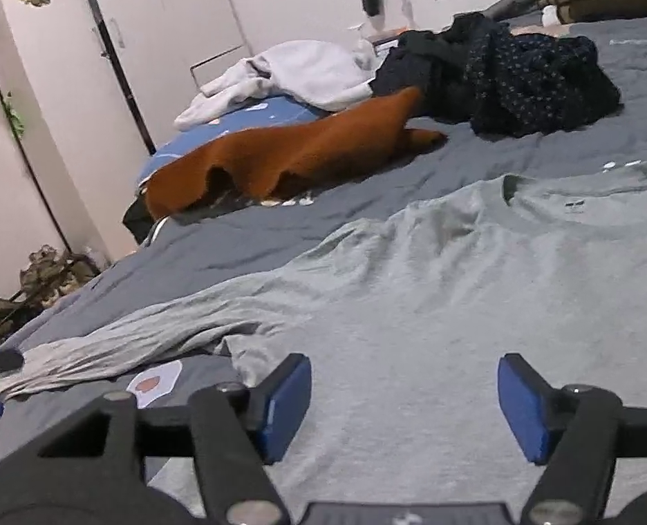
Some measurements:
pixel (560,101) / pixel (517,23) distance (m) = 0.975
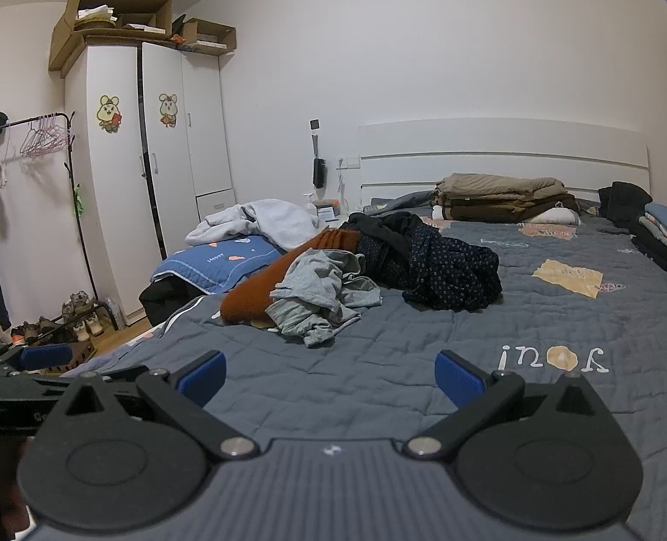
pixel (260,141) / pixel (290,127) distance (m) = 0.276
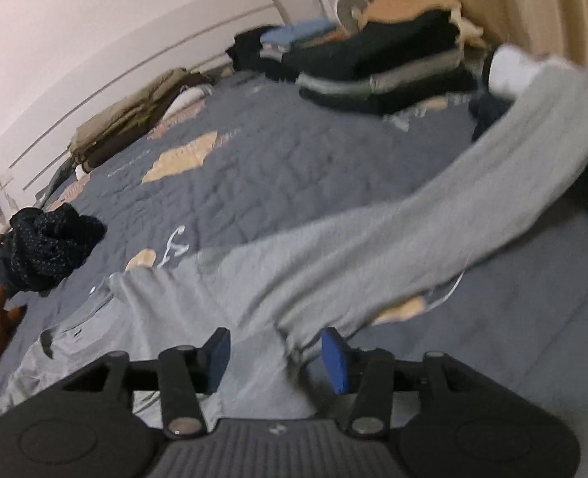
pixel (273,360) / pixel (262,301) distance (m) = 0.066
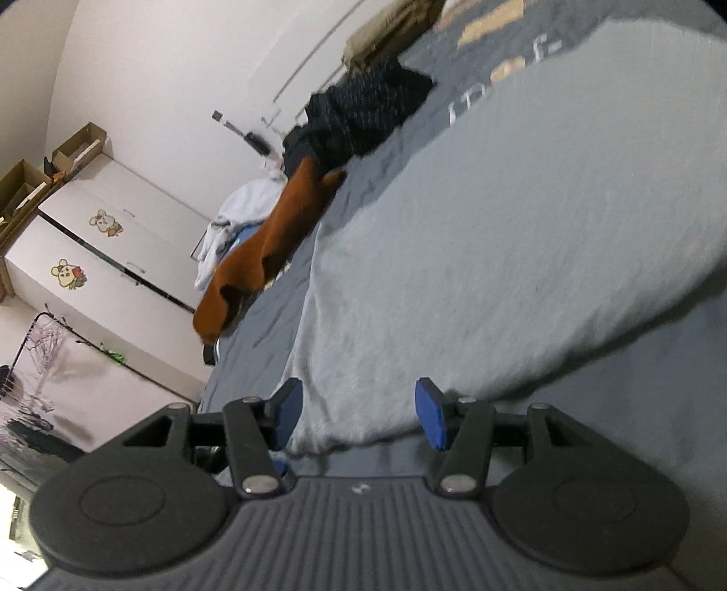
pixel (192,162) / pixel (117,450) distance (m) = 2.431
